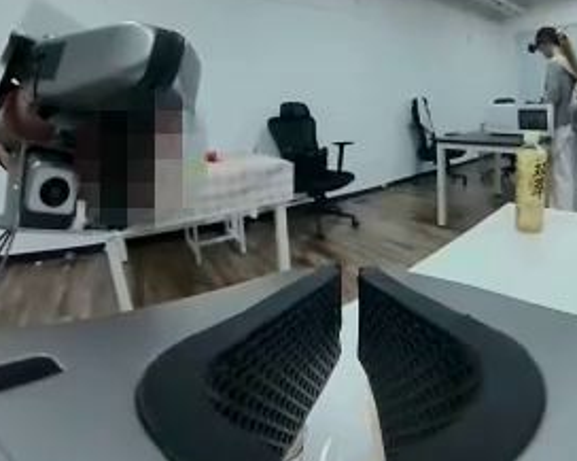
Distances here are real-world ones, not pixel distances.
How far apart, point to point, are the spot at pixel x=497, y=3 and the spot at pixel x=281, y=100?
~378 cm
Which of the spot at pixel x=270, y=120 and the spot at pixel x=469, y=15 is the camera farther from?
the spot at pixel x=469, y=15
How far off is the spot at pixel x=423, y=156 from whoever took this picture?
~361 cm
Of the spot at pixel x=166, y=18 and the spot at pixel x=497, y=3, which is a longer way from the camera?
the spot at pixel x=497, y=3
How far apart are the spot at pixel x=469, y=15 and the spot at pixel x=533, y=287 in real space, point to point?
~490 cm
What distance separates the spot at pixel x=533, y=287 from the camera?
~41 cm
